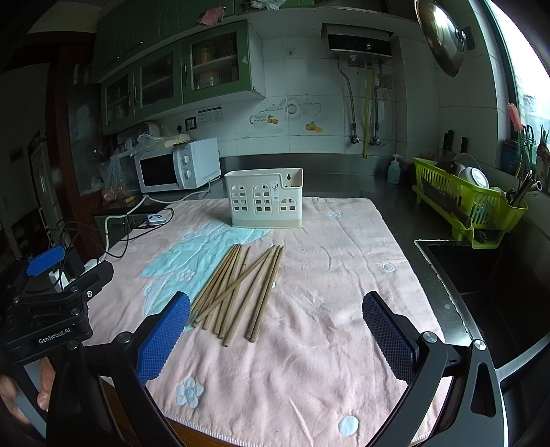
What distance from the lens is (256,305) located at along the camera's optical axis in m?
0.321

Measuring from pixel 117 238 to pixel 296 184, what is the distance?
117.4cm

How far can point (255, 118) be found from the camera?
1.144 m

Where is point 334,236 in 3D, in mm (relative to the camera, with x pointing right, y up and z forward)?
(142, -6, 491)

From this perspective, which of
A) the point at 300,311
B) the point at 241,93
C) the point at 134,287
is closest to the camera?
the point at 300,311

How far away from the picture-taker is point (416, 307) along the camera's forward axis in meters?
0.270

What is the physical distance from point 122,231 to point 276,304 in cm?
115.2

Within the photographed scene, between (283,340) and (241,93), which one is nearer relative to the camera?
(283,340)

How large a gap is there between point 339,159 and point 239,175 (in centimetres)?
86.5

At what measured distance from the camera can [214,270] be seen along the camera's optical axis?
40.1 centimetres

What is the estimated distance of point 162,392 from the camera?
17.8 cm

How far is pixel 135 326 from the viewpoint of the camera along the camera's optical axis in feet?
0.891

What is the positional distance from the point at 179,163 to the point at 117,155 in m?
0.622

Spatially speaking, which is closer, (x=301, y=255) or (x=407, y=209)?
(x=301, y=255)

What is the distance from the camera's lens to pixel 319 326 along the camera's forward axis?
10.81 inches

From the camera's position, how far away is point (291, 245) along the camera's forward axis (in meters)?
0.473

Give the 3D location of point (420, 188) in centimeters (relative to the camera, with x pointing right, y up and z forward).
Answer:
(57.9, 17.8, 67.8)
